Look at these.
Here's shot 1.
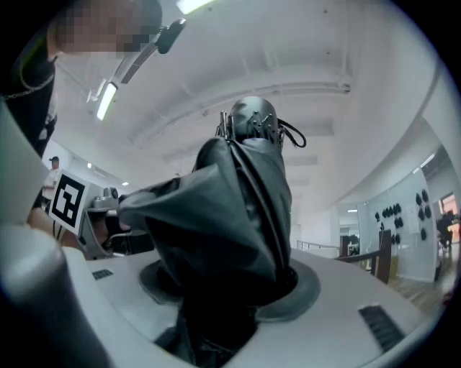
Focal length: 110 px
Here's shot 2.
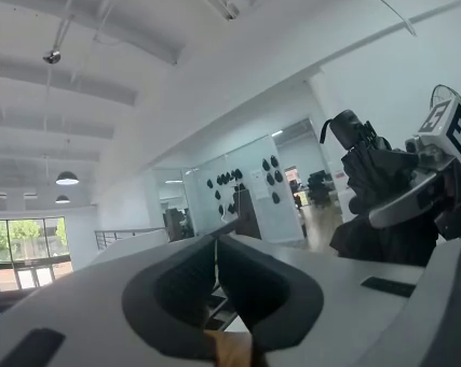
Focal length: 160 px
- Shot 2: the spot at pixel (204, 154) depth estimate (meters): 4.20
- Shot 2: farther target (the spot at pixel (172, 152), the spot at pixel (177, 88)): spot at pixel (172, 152)
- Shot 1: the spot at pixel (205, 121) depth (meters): 2.18
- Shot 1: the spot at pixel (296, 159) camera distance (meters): 3.22
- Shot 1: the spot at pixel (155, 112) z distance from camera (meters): 1.78
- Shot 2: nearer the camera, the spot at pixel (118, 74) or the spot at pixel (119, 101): spot at pixel (118, 74)
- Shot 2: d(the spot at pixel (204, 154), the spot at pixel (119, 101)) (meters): 2.41
